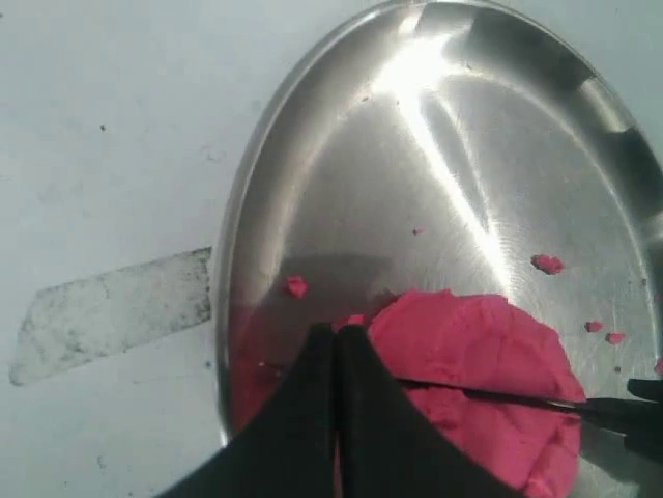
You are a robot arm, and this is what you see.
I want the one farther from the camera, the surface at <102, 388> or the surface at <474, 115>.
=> The surface at <474, 115>
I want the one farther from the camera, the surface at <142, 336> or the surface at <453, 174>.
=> The surface at <453, 174>
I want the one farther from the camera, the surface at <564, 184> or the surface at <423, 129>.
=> The surface at <564, 184>
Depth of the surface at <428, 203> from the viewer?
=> About 193 mm
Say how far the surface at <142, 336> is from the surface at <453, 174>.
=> About 129 mm
